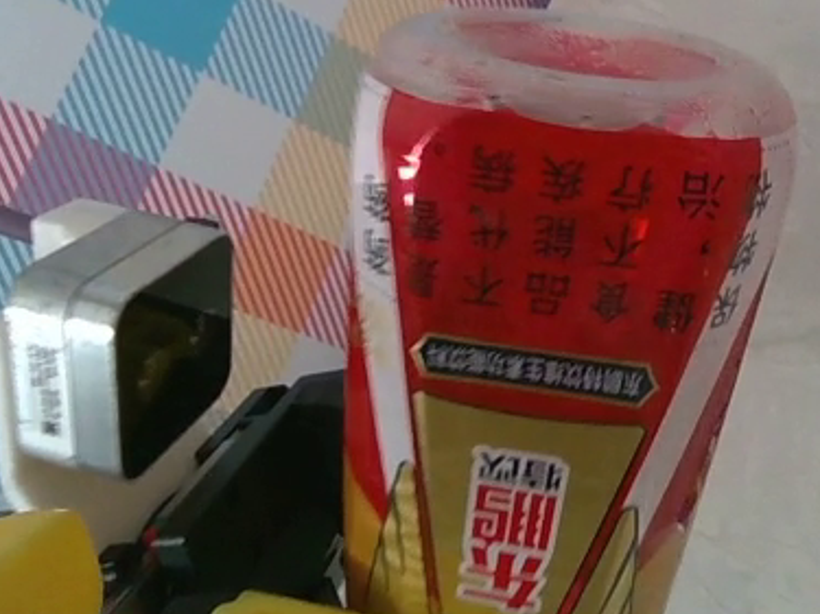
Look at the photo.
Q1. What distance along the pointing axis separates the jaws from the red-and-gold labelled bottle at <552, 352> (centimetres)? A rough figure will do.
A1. 4

